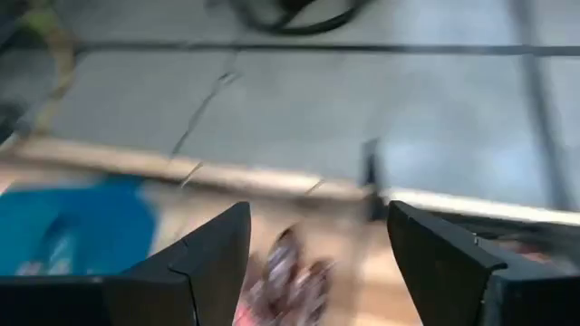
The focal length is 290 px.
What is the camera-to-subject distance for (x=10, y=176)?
45.7 centimetres

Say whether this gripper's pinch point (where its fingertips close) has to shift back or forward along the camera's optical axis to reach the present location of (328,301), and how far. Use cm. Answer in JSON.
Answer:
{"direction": "forward", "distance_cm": 18.9}

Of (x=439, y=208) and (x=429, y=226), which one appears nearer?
(x=429, y=226)

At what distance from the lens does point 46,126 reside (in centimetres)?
179.6

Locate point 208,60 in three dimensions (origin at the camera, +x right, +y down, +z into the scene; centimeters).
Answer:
(-55.6, -65.9, 188.2)

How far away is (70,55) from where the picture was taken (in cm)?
215.0

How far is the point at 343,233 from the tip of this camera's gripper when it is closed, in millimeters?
234

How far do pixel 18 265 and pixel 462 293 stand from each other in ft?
1.606

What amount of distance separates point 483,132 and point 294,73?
1012 mm

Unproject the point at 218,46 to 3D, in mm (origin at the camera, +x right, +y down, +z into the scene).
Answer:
(-507, -768, 1936)

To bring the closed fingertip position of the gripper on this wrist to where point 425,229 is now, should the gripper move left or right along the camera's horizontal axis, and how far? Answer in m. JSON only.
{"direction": "right", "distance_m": 0.025}

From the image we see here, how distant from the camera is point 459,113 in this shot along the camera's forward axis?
1.404m

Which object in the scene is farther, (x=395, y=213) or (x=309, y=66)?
(x=309, y=66)

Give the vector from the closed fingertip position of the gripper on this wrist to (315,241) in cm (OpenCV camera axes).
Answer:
(1.2, 7.0, 22.2)

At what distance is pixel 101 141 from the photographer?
5.441 ft

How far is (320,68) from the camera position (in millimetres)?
1700

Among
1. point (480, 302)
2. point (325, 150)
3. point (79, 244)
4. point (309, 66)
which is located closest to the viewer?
point (480, 302)

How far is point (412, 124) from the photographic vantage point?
1.410 m

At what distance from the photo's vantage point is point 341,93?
1581 millimetres

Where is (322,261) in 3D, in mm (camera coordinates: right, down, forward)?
(28, 104, 312)

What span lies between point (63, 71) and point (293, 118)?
1.750m

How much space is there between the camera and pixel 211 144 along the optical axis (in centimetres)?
153.0

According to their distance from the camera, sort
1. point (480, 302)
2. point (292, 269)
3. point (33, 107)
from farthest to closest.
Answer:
point (33, 107)
point (292, 269)
point (480, 302)

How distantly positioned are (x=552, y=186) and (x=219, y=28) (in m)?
2.058

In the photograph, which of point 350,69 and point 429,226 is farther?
point 350,69

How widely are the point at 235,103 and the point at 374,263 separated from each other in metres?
1.475

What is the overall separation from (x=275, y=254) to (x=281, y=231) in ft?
0.116
